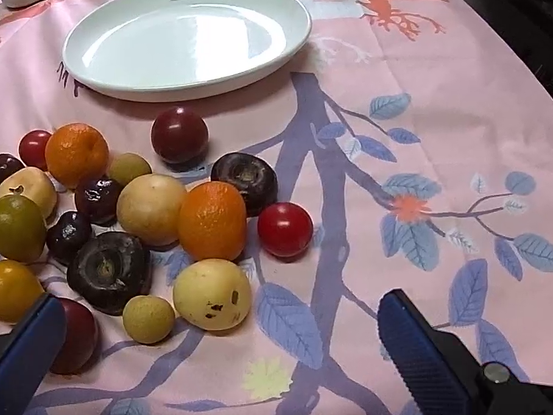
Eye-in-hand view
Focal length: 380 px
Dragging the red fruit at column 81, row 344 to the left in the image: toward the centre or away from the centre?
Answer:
away from the centre
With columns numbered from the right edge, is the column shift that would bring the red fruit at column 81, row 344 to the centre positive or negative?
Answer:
negative
